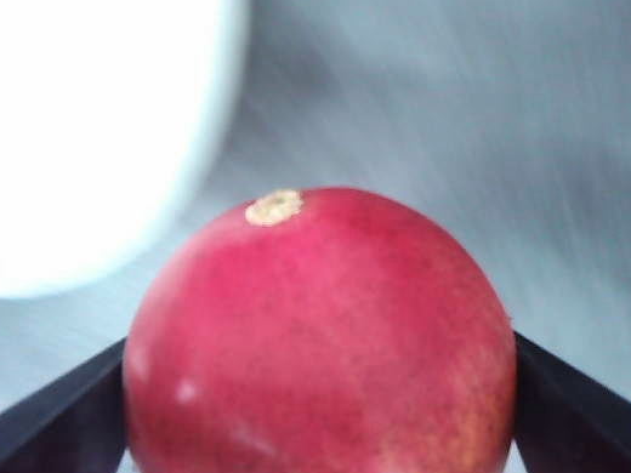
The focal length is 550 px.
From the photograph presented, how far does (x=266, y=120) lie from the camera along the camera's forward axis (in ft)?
0.572

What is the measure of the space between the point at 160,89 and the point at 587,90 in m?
0.126

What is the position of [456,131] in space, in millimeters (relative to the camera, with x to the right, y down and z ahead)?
(42, -31, 163)

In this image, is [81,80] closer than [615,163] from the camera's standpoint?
No

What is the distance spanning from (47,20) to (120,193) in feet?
0.198

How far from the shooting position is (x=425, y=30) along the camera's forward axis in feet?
0.515

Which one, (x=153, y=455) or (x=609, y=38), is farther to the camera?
(x=609, y=38)

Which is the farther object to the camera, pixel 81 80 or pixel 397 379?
pixel 81 80

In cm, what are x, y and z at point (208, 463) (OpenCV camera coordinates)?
(-1.5, 3.2, 7.8)

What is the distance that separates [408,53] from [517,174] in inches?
1.89

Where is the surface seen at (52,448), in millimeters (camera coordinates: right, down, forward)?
(-38, 31, 81)

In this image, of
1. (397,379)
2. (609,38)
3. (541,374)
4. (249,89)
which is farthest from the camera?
(249,89)

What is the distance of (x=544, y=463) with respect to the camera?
9.4 centimetres

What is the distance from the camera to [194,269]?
0.301 ft

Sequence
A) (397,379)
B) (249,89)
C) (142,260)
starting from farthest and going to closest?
(142,260) → (249,89) → (397,379)

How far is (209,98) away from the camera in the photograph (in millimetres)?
164

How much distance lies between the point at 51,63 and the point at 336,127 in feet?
0.314

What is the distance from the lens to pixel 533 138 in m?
0.159

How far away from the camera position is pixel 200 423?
79mm

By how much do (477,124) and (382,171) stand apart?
1.23 inches

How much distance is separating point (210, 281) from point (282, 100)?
0.098m

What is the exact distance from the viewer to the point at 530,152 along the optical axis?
0.160m

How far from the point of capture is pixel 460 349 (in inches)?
3.32
